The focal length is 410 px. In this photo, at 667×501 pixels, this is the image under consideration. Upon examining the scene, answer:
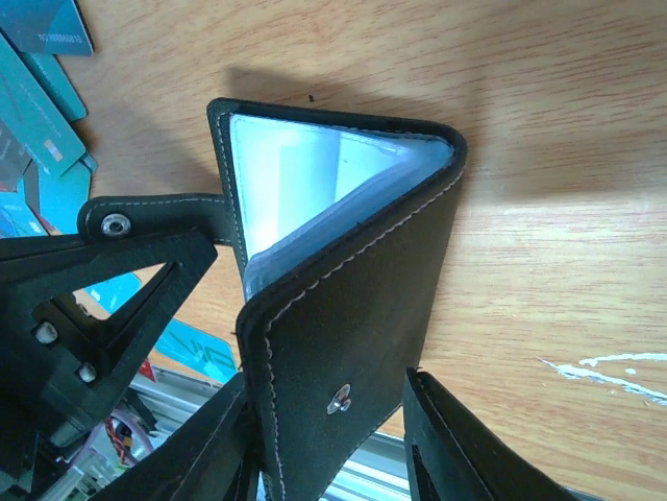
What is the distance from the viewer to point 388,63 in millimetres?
107

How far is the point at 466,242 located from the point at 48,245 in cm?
14.4

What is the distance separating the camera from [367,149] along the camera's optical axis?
113 mm

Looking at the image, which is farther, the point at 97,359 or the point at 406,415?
the point at 97,359

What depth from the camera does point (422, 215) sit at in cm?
9.3

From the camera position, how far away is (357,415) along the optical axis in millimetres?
118

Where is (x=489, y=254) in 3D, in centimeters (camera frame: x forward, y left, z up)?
(12.5, -4.9, -0.2)

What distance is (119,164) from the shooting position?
0.637 feet

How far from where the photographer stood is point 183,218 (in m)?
0.159

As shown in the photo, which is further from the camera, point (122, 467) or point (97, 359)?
point (122, 467)

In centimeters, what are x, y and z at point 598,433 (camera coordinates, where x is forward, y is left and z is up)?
(14.5, -9.6, -6.7)

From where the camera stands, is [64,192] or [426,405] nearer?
[426,405]

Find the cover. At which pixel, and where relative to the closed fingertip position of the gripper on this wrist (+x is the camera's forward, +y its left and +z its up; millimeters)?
(344, 324), offset (-9, -2, 18)

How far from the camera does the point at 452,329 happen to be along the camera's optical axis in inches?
5.95

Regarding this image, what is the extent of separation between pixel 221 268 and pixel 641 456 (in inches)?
7.27

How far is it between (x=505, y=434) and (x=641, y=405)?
5.6cm

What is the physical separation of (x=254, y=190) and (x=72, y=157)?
0.124 meters

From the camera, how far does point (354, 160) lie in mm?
116
